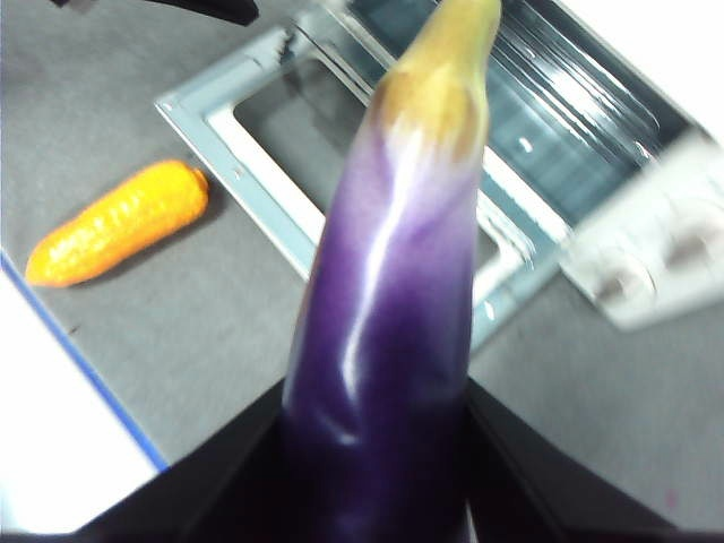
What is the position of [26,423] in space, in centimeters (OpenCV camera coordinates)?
(-23.2, 10.4, 34.5)

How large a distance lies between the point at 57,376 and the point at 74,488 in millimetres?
76

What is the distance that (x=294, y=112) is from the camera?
0.44 meters

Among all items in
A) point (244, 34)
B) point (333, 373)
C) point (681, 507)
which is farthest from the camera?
point (244, 34)

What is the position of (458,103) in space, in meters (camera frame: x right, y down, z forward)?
(0.015, -0.029, 0.090)

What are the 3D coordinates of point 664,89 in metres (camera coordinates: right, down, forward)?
(0.139, -0.085, 0.242)

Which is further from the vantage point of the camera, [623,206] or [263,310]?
[263,310]

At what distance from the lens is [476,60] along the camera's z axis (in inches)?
3.88

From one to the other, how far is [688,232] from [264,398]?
10.27 inches

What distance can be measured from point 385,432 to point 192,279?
338 millimetres

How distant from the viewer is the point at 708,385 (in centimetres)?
40.4

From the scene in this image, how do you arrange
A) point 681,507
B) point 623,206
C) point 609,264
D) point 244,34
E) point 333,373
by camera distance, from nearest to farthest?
point 333,373, point 623,206, point 609,264, point 681,507, point 244,34

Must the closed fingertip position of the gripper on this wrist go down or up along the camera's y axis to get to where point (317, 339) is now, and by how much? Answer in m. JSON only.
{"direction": "up", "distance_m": 0.018}

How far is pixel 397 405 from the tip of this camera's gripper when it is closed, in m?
0.04

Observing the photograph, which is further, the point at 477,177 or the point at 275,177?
the point at 275,177

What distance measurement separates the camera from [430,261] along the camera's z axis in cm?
8.5

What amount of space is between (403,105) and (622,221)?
10.51 inches

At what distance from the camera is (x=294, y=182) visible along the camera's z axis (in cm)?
42.1

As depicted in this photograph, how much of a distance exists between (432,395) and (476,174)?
40mm

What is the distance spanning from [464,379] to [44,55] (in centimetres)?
49.6

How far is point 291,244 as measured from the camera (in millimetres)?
403

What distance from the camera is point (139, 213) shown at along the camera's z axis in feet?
1.19

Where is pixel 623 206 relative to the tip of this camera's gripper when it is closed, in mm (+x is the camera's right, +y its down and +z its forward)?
(149, -67, 181)

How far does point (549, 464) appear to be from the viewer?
80mm

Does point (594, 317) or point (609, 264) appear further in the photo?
point (594, 317)

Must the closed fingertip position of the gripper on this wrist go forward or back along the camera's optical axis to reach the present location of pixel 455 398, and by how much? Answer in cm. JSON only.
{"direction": "back", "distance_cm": 3.4}

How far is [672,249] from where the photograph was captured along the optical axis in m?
0.29
